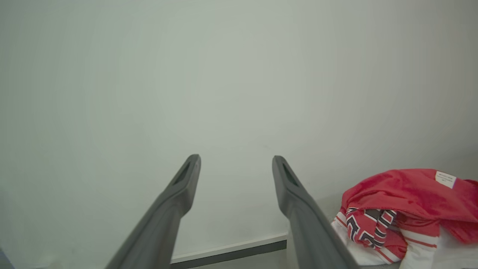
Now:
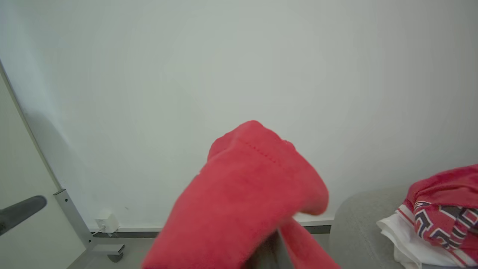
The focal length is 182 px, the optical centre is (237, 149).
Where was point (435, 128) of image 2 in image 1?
[365, 141]
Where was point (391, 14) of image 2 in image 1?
[318, 48]
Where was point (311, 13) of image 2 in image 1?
[252, 47]
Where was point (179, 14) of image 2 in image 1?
[127, 44]
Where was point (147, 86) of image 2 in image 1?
[94, 114]
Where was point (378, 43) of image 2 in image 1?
[310, 72]
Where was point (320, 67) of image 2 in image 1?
[264, 93]
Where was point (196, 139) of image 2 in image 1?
[150, 167]
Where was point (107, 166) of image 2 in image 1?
[47, 204]
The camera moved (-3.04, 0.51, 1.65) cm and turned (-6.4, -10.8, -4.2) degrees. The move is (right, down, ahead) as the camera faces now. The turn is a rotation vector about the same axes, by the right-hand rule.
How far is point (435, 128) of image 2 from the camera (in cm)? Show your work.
In image 1: (365, 141)
Lens distortion: too large to triangulate
Depth by eye ≈ 50.2 cm
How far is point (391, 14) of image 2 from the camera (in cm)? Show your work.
In image 1: (318, 48)
Lens distortion: too large to triangulate
Depth by eye ≈ 43.4 cm
